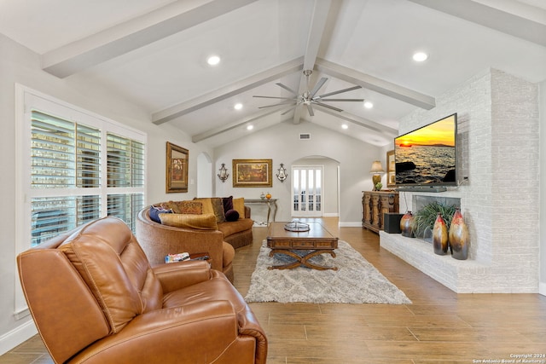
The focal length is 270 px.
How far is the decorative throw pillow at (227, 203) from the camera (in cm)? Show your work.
Endpoints: (222, 197), (225, 213)
Real size ~ 32.9 cm
Size in pixels = sqrt((225 - 222)**2 + (213 - 197)**2) = 16 px
Depth = focal length * real size / size in pixels = 270 * 32.9 / 16 = 555.2 cm
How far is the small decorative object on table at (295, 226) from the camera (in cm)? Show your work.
Endpoints: (284, 226), (309, 227)
Real size ~ 38.9 cm
Size in pixels = sqrt((309 - 284)**2 + (227 - 226)**2) = 25 px
Depth = focal length * real size / size in pixels = 270 * 38.9 / 25 = 420.1 cm
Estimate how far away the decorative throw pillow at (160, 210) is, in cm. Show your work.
Endpoints: (150, 206), (172, 212)
Real size ~ 25.8 cm
Size in pixels = sqrt((172 - 150)**2 + (212 - 206)**2) = 23 px
Depth = focal length * real size / size in pixels = 270 * 25.8 / 23 = 302.9 cm
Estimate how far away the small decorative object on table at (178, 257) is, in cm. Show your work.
Endpoints: (164, 259), (190, 256)
Real size ~ 25.1 cm
Size in pixels = sqrt((190 - 164)**2 + (259 - 256)**2) = 26 px
Depth = focal length * real size / size in pixels = 270 * 25.1 / 26 = 260.7 cm
